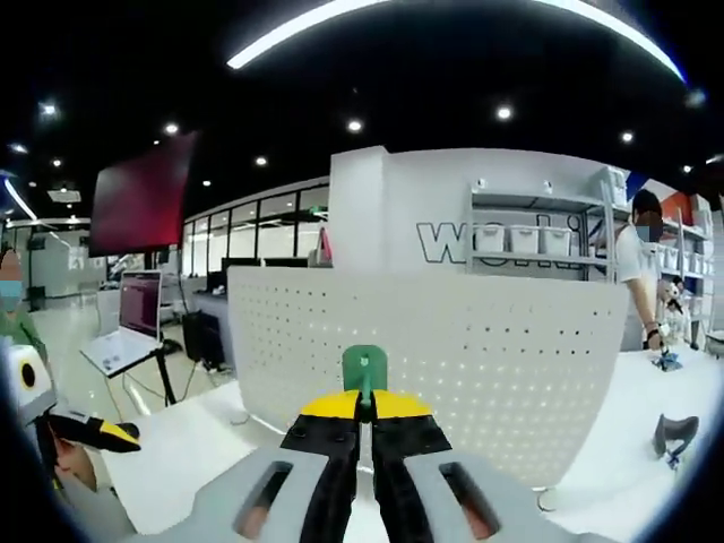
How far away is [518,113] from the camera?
179.3 centimetres

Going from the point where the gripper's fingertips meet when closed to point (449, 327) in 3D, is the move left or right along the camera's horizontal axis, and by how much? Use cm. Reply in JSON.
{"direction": "right", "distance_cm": 9.3}

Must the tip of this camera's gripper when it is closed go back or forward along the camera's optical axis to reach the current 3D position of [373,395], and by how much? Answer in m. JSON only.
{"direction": "back", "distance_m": 0.025}

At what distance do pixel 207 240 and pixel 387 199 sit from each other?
4.878 meters

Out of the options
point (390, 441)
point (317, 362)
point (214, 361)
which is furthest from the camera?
point (214, 361)

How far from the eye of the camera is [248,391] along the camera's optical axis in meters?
0.470

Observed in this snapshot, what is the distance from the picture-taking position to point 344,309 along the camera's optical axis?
1.117ft

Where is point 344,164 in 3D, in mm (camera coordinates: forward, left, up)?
(2728, 263, 1436)

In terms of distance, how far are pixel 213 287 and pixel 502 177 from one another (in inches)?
145.49

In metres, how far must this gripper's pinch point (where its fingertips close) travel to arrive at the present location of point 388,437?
0.059

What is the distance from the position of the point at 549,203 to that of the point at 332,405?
101.86 inches

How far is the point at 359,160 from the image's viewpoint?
265.0cm

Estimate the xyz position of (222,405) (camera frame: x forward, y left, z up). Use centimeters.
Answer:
(49.7, 38.7, -34.0)

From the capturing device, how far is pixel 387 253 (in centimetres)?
278.6

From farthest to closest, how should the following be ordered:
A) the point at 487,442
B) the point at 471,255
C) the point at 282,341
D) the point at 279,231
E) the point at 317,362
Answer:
the point at 279,231 > the point at 471,255 > the point at 282,341 > the point at 317,362 > the point at 487,442

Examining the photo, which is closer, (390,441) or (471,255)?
(390,441)

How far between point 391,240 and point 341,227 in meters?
0.621

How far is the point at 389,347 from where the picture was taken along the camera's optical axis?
1.033ft

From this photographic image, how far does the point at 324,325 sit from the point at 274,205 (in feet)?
14.636

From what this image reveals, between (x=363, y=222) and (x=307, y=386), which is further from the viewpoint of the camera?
(x=363, y=222)

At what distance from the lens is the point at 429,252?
2647mm

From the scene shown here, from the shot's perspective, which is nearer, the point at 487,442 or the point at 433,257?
the point at 487,442

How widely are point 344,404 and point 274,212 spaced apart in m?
4.675

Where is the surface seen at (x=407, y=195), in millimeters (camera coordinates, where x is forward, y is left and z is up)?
(2712, -506, 1016)

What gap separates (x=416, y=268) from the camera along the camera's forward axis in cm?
271.1

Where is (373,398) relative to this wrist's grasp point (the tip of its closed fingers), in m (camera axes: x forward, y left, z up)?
(-0.027, 0.007, 0.001)

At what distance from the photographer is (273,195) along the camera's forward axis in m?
4.195
